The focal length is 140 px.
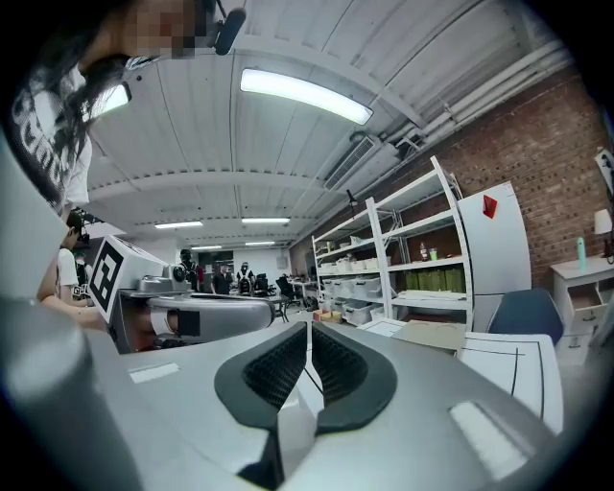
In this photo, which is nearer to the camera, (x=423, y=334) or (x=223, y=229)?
(x=423, y=334)

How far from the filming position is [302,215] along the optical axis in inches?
172.95

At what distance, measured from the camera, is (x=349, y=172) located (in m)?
2.126

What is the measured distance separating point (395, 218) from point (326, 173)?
4.829 ft

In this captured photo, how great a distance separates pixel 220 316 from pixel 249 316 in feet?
0.092

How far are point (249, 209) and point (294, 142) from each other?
220.9 centimetres

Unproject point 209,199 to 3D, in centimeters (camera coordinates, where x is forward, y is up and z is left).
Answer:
(270.6, 105.2, 210.3)

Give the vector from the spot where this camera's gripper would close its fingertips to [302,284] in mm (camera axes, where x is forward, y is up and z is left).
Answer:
(4377, -1073, 133)

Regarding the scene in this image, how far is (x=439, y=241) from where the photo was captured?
1506 mm

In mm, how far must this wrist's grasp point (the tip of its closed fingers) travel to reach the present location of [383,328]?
717

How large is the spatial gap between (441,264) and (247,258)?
227.75 inches

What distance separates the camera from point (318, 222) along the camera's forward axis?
4543mm

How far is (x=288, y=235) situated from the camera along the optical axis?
5.692m

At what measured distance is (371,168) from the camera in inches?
78.65

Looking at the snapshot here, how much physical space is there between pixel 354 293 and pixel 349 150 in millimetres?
2247

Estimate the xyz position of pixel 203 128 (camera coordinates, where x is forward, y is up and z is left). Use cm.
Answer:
(121.6, 143.0, 123.2)

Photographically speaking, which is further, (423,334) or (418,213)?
(418,213)

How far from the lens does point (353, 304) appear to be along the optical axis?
7.718ft

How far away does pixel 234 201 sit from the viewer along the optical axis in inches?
118.73

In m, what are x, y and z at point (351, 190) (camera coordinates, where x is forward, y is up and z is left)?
(2.664, 1.142, -0.871)

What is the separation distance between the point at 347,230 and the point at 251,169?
2129mm

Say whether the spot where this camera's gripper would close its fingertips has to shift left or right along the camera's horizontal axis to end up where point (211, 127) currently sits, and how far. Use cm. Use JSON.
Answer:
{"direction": "left", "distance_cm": 112.4}

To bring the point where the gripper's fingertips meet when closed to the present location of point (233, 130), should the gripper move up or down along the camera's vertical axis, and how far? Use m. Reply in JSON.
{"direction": "up", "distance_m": 1.498}

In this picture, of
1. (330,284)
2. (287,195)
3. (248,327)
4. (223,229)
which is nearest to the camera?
(248,327)

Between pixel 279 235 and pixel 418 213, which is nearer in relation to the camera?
pixel 418 213

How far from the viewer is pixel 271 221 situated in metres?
3.606

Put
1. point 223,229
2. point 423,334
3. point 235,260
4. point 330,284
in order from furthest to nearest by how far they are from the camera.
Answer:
point 235,260 > point 223,229 > point 330,284 > point 423,334
